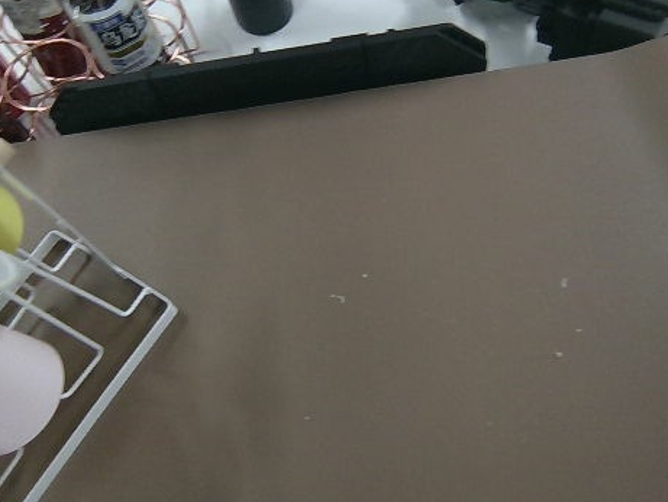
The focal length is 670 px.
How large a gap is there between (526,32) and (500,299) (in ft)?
1.192

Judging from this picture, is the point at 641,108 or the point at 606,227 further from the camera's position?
the point at 641,108

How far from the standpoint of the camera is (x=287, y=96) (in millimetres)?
593

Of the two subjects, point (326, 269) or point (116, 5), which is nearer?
point (326, 269)

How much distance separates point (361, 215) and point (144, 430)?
0.745ft

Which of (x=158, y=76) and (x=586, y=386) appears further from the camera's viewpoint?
(x=158, y=76)

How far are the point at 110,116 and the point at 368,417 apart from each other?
1.156ft

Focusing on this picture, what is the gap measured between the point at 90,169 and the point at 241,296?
190 millimetres

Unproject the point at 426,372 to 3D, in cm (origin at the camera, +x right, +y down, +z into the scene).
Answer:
(6.5, 8.5, 47.8)

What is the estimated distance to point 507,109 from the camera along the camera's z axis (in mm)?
561

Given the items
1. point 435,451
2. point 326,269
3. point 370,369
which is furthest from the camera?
point 326,269

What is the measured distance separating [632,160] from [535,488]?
10.34 inches

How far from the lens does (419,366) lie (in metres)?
0.480

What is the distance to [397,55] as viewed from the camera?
565mm

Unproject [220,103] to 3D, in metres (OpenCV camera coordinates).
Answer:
(-0.100, -0.131, 0.595)

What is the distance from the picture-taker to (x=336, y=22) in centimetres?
76.3

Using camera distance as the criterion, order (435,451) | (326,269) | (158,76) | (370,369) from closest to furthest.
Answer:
(435,451) < (370,369) < (326,269) < (158,76)

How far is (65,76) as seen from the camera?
690 mm

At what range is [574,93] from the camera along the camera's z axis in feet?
1.834

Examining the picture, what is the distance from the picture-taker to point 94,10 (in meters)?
0.566

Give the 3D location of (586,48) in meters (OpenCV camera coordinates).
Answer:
(0.232, -0.186, 0.612)

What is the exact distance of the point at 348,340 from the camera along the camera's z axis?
495 millimetres

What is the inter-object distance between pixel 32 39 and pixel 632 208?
1.889 ft
